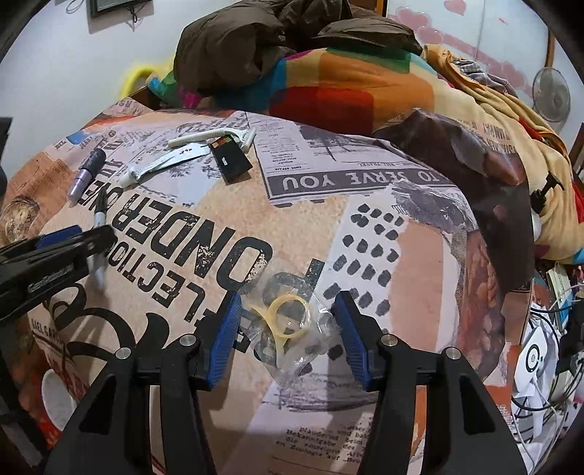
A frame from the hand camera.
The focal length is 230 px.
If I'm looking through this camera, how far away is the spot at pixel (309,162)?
7.8 inches.
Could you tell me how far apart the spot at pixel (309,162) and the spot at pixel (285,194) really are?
1.9 inches.
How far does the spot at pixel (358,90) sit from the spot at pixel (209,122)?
8.7 inches.
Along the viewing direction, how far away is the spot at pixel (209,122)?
10.2 inches.
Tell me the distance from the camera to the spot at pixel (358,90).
10.5 inches.
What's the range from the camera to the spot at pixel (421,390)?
3.6 inches.
